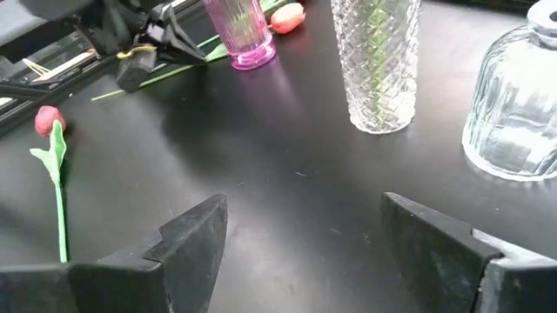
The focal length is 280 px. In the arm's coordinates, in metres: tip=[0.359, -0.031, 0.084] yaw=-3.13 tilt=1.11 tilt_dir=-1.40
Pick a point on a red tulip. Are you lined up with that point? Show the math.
Red tulip: at (49, 114)
Where the gripper would land if lowered vertically: (347, 280)
Gap right in the image: about -0.357 m
Gap up in the image: about 0.232 m
Image right, in the arm's axes = (cos(yaw), sin(yaw)) = (cos(-3.13), sin(-3.13)) = (-1.000, -0.012)
Image up, in the arm's axes = (-sin(yaw), cos(yaw)) = (0.012, -1.000)
Move = gap right * image right + gap up * image up = -0.357 * (-1.000, -0.012) + 0.232 * (0.012, -1.000) = (0.360, -0.228) m
New position = tip + move = (0.359, -0.031) + (0.360, -0.228) = (0.719, -0.259) m
Length of the move = sqrt(0.360^2 + (-0.228)^2) = 0.426 m
Lined up (within 0.02 m)? 0.426 >= 0.02, so no
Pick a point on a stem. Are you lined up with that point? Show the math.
Stem: at (63, 244)
Where the gripper would land if lowered vertically: (347, 280)
Gap right in the image: about -0.249 m
Gap up in the image: about 0.050 m
Image right, in the arm's axes = (cos(yaw), sin(yaw)) = (cos(-3.13), sin(-3.13)) = (-1.000, -0.012)
Image up, in the arm's axes = (-sin(yaw), cos(yaw)) = (0.012, -1.000)
Move = gap right * image right + gap up * image up = -0.249 * (-1.000, -0.012) + 0.050 * (0.012, -1.000) = (0.250, -0.047) m
New position = tip + move = (0.359, -0.031) + (0.250, -0.047) = (0.609, -0.078) m
Length of the move = sqrt(0.250^2 + (-0.047)^2) = 0.254 m
Lined up (within 0.02 m)? 0.254 >= 0.02, so no
